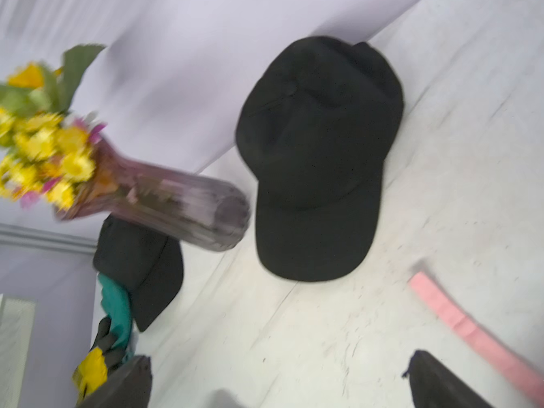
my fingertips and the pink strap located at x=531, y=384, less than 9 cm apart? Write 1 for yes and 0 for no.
0

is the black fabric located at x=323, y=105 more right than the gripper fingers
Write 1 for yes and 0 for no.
1

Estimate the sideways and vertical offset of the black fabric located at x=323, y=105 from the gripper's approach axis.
4.3 cm right, then 5.7 cm up

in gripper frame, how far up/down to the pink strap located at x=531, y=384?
10.1 cm down

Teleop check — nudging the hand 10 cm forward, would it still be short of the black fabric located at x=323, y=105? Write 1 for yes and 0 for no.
1

